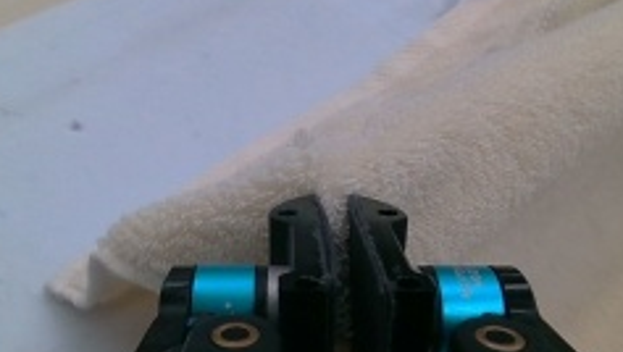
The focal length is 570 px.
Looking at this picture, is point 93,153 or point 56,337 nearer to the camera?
point 56,337

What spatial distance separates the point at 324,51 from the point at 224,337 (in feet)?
0.919

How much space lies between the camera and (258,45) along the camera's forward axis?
33.1 centimetres

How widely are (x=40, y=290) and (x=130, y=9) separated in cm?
19.2

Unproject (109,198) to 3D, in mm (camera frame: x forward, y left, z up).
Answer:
(245, 89, -10)

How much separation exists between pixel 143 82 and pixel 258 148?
0.075m

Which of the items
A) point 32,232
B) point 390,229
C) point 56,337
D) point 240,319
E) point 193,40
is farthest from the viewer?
point 193,40

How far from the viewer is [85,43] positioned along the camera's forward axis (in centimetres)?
31.4

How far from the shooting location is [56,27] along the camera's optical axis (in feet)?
1.049

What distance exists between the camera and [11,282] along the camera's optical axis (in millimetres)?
212

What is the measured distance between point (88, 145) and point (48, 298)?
82mm

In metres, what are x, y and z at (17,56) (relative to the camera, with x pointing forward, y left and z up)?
(0.300, 0.158, 0.064)

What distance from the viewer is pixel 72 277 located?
0.713 ft

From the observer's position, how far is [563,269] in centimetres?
24.9

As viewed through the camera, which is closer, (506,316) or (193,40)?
(506,316)

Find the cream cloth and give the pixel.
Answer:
[537,88]

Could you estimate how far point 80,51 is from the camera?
0.309 meters

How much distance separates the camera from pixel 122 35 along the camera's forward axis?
322 millimetres
